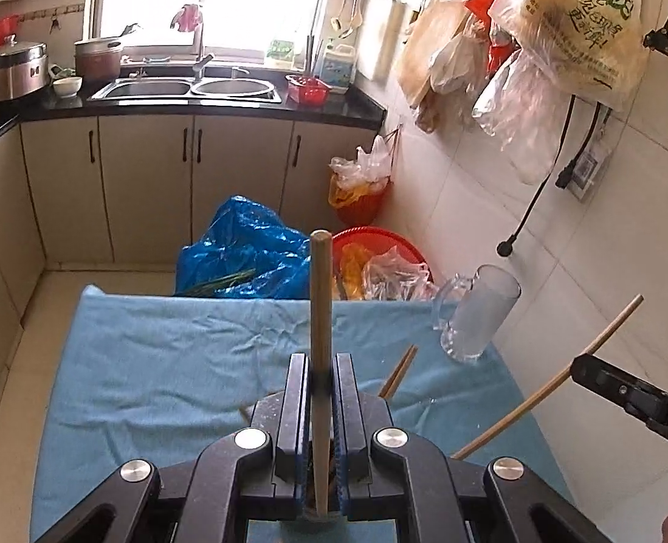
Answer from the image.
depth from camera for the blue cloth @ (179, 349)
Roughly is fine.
48 cm
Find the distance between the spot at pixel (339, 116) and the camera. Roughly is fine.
132 cm
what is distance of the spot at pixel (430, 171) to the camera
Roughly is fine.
107 cm
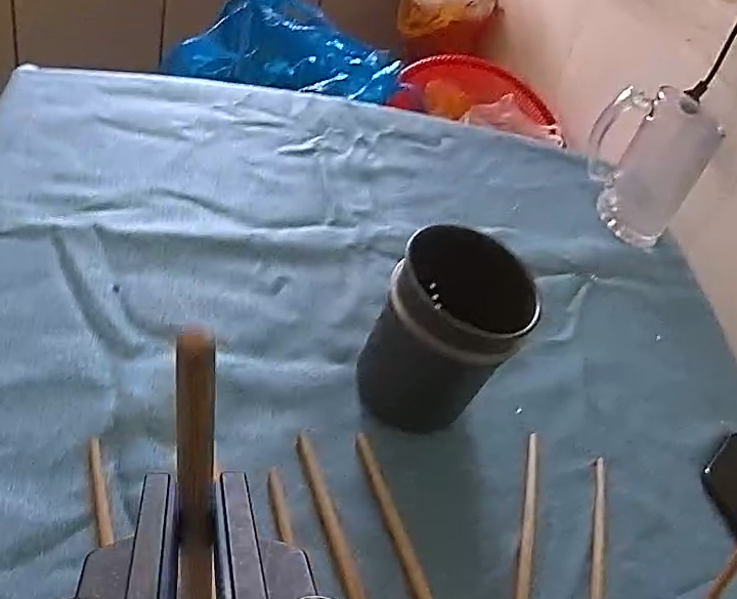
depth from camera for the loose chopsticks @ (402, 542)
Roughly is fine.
33 cm
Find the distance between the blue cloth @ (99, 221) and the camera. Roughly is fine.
41 cm
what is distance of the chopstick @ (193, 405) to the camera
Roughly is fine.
11 cm
